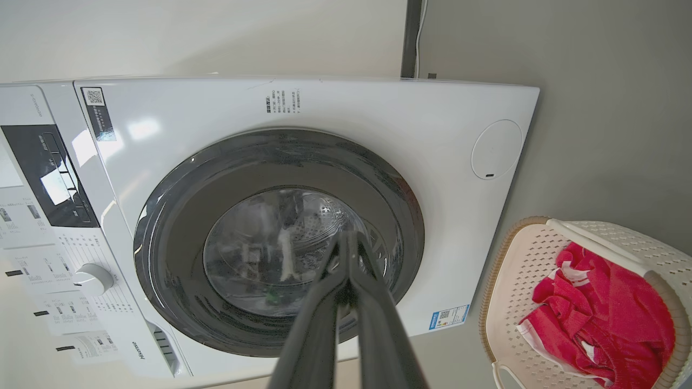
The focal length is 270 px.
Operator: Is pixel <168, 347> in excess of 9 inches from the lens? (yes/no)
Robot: yes
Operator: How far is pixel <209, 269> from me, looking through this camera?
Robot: Depth: 17 inches.
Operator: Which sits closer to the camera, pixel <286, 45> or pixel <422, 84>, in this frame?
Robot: I'd say pixel <422, 84>.
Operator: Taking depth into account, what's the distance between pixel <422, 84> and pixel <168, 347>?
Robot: My estimate is 26 inches.
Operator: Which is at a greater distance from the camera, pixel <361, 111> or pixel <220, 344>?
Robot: Pixel <220, 344> is farther.
